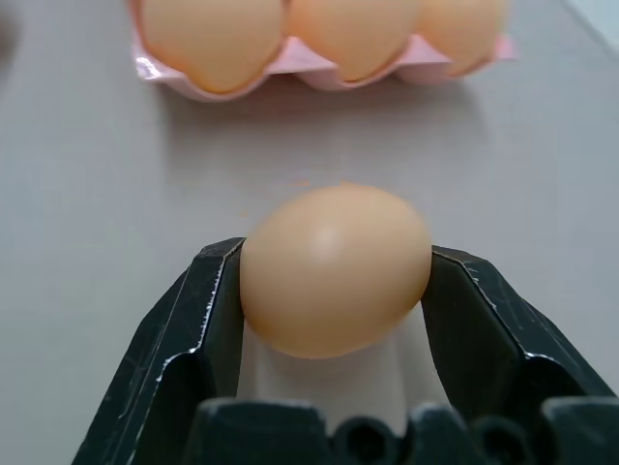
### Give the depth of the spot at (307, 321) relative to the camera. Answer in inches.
Roughly 3.1 inches.

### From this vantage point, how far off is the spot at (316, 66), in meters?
Roughly 0.117 meters.

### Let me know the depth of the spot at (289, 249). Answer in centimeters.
Roughly 8.1 centimeters.

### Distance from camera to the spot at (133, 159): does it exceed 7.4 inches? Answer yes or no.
No.

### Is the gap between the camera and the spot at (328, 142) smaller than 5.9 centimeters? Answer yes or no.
No.

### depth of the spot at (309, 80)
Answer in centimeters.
Roughly 13.1 centimeters.

